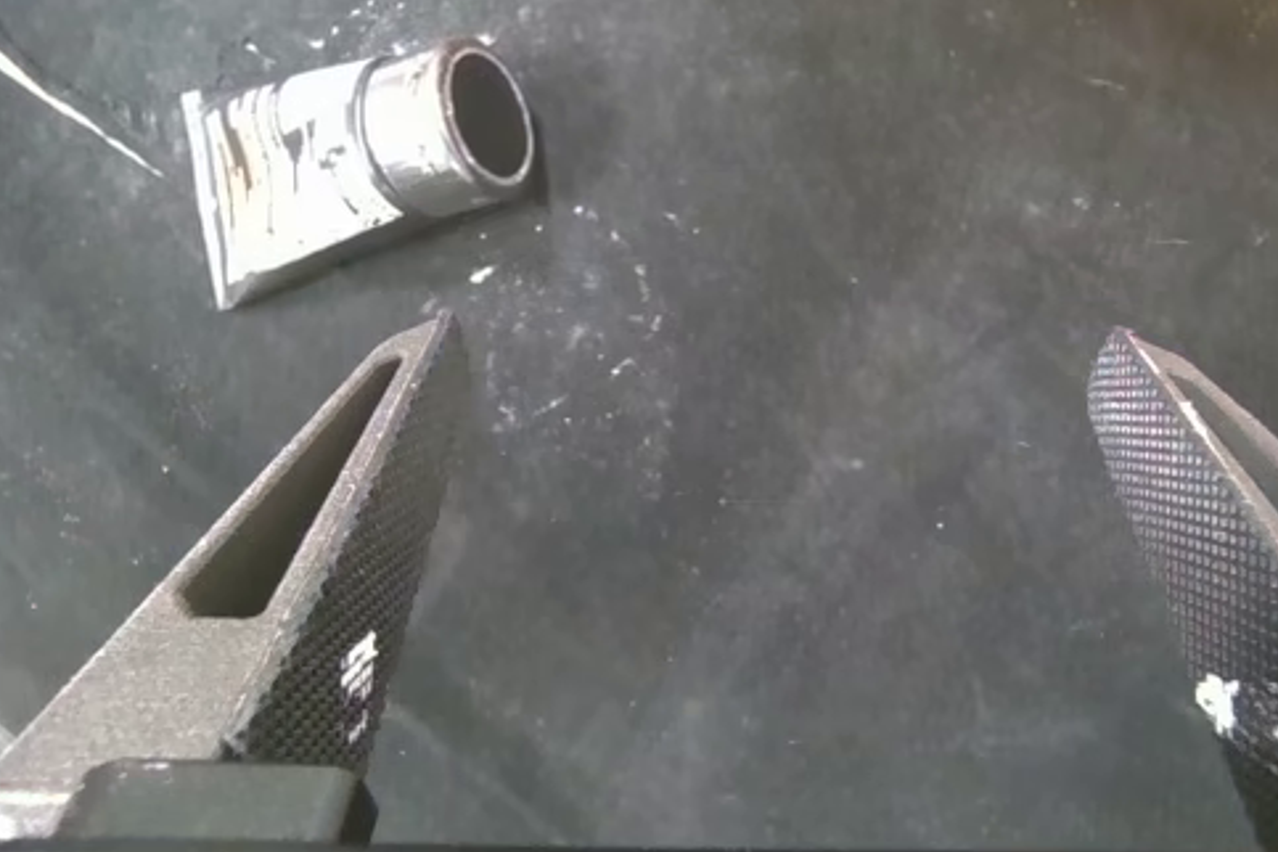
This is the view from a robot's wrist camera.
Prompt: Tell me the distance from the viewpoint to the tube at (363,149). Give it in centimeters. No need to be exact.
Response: 24 centimeters

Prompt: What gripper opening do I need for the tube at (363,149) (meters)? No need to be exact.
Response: 0.05 meters

